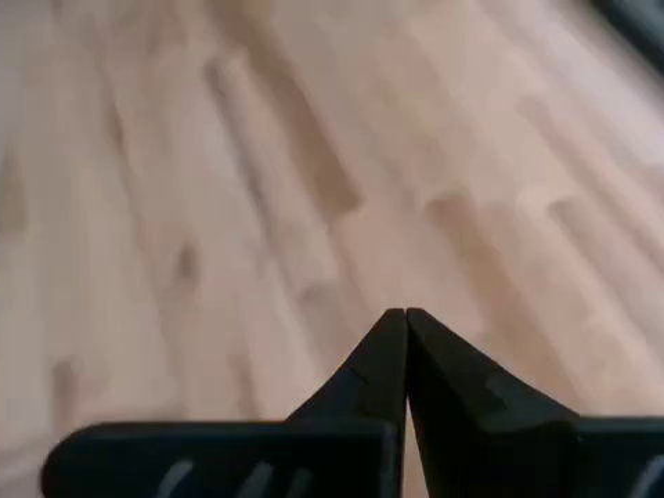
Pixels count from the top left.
Of the two, the surface at <97, 230> and the surface at <157, 96>, which one is farther back?
A) the surface at <97, 230> B) the surface at <157, 96>
B)
Of the two, the surface at <511, 155> and the surface at <179, 388>, which one is farther back?
A) the surface at <179, 388> B) the surface at <511, 155>
B)
Of the two, the surface at <356, 378> and the surface at <637, 323>, which one is farther back?
A) the surface at <356, 378> B) the surface at <637, 323>
B)
